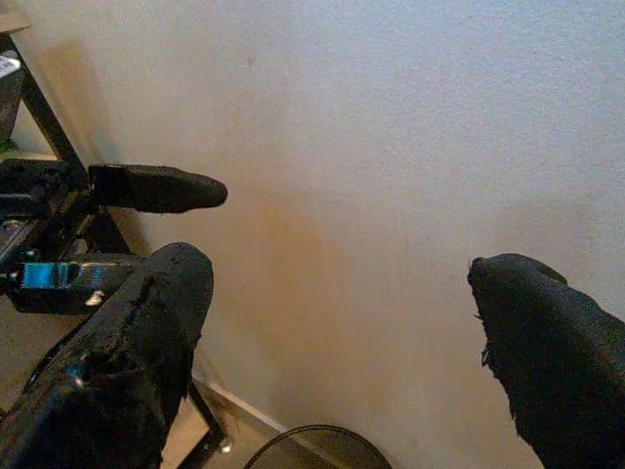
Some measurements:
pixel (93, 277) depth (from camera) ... 14.9 cm
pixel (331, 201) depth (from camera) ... 37.2 cm
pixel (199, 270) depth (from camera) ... 9.5 cm
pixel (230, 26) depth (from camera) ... 32.9 cm
